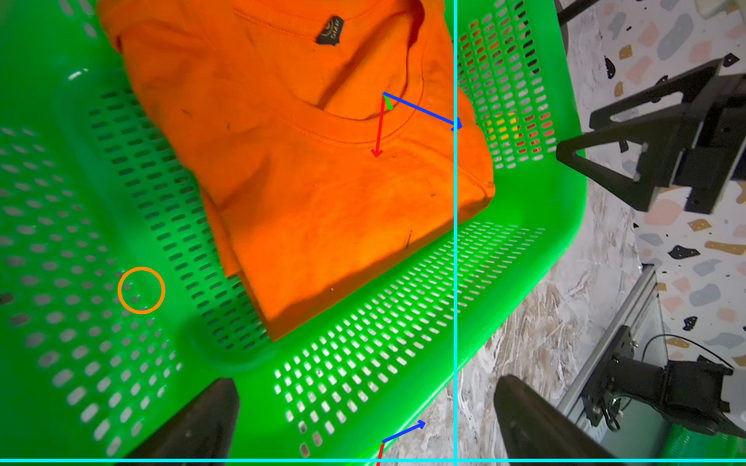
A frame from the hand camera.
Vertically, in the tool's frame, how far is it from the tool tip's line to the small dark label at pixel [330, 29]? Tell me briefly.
A correction of 128 mm up.
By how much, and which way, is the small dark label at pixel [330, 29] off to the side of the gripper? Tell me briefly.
Something like 27 mm to the left.
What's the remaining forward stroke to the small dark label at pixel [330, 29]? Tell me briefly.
159 mm more.
